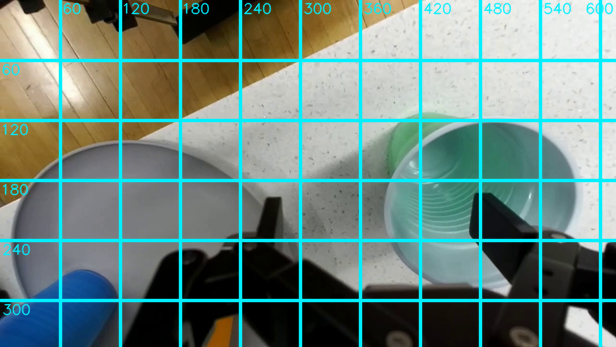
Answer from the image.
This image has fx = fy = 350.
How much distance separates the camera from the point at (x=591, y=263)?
Approximately 4.4 in.
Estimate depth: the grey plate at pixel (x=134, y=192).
Approximately 12.3 in.
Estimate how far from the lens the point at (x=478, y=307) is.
Approximately 3.6 in.
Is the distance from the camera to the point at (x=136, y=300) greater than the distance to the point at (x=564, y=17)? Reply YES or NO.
YES.
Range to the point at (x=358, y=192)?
Approximately 11.9 in.
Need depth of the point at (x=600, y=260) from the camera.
Approximately 4.4 in.
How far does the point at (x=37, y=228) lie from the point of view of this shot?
Approximately 12.9 in.
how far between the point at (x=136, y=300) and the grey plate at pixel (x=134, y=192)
Approximately 4.5 in.
